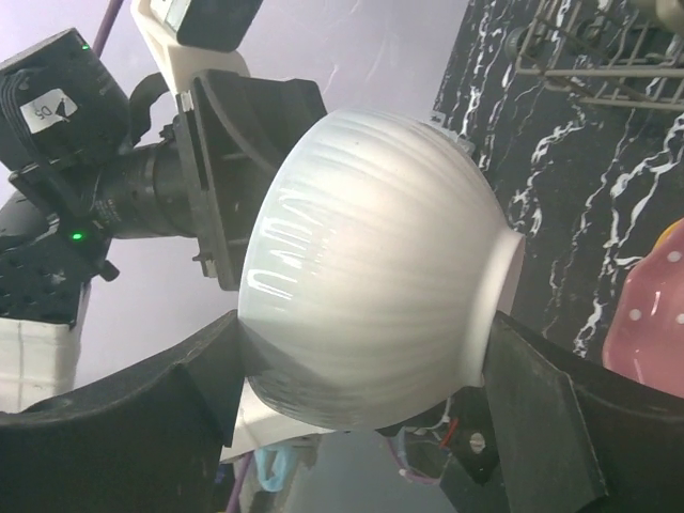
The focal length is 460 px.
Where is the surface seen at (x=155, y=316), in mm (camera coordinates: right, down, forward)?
(-272, 89, 697)

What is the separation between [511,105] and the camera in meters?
0.510

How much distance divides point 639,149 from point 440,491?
38.3 centimetres

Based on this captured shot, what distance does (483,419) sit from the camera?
1.461 ft

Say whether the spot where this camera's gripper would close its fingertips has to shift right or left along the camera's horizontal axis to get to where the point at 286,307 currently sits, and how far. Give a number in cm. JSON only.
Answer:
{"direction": "left", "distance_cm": 2.3}

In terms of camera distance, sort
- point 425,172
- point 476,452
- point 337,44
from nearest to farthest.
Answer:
point 425,172 → point 476,452 → point 337,44

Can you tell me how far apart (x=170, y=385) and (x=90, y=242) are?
226 mm

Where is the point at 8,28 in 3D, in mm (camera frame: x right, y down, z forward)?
(-382, -262, 557)

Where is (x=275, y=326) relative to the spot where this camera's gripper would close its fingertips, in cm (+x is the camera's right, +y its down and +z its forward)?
(-2.6, -0.1, -2.1)

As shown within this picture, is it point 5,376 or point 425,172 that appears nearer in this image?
point 425,172

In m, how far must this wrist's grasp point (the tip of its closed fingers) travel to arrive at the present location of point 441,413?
0.381

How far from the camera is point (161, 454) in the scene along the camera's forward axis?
86mm

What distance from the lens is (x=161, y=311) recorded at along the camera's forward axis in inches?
27.45

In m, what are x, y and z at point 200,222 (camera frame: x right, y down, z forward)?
(-0.067, -0.016, 0.226)

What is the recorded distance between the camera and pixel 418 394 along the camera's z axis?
141mm

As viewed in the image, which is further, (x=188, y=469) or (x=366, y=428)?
(x=366, y=428)

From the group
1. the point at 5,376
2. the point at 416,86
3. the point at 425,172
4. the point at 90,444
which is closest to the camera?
the point at 90,444

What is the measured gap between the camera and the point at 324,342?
12.5cm

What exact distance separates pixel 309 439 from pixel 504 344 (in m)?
0.742

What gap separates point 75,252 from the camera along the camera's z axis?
10.89 inches

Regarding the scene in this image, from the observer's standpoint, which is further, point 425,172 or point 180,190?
point 180,190

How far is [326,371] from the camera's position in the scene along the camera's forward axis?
0.129 meters

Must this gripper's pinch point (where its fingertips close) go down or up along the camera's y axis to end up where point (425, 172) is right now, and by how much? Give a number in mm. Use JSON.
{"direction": "up", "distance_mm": 45}

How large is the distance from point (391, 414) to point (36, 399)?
309mm

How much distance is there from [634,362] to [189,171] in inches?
10.78

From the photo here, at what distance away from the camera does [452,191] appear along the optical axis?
13.4 centimetres

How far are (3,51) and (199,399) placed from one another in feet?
2.104
